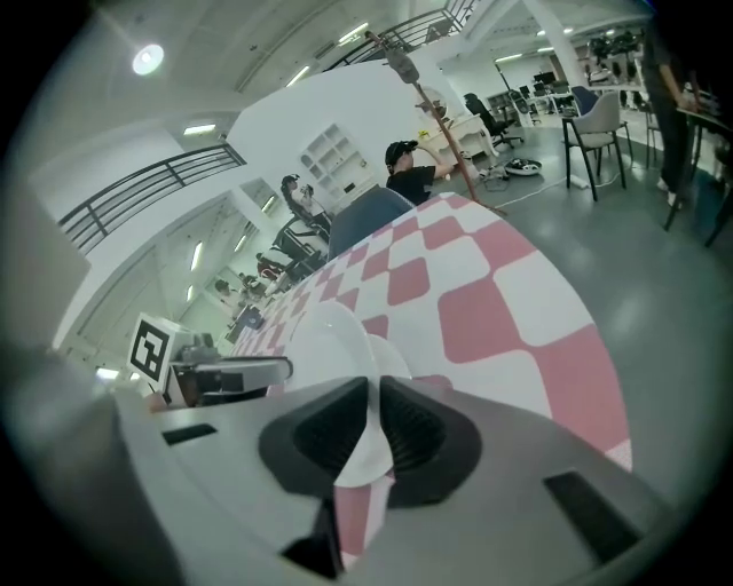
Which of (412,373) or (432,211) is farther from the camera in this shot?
(432,211)

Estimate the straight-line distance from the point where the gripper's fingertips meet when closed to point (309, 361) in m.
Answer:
0.082

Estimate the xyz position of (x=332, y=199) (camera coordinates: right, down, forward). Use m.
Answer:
(-0.828, -1.857, 3.193)

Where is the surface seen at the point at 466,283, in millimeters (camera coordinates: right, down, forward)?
(101, -9, 175)

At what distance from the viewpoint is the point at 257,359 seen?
0.171 meters

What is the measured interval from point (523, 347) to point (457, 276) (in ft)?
0.352

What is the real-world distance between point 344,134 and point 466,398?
359.2 cm

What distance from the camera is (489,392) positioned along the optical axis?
0.329ft

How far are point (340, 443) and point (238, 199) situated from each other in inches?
153.96

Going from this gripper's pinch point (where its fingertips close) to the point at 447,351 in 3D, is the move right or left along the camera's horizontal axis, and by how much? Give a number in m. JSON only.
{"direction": "right", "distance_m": 0.072}

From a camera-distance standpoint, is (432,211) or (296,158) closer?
(432,211)

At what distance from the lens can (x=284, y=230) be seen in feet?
8.260

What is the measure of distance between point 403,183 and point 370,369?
1263 millimetres

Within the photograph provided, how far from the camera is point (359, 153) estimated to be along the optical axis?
101.54 inches

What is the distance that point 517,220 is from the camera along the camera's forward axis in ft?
3.643

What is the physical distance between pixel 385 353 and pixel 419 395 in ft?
0.316

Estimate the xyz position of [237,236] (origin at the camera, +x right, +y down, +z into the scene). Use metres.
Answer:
(-3.457, -1.411, 3.619)

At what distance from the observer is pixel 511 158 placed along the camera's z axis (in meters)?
1.757

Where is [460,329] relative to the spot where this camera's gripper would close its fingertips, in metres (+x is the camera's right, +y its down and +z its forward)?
(0.087, -0.019, 0.041)

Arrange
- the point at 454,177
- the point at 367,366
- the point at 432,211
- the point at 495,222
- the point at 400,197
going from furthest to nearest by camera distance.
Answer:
the point at 454,177 > the point at 400,197 > the point at 432,211 > the point at 495,222 > the point at 367,366

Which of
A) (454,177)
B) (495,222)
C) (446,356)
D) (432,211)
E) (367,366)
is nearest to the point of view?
(367,366)

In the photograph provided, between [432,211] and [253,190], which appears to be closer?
[432,211]

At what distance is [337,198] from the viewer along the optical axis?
3.172 meters

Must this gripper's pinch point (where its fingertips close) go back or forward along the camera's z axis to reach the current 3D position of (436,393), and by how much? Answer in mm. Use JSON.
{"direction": "back", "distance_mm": 30}

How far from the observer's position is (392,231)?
1.314 ft

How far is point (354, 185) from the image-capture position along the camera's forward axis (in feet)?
9.842

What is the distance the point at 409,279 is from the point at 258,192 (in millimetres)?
4692
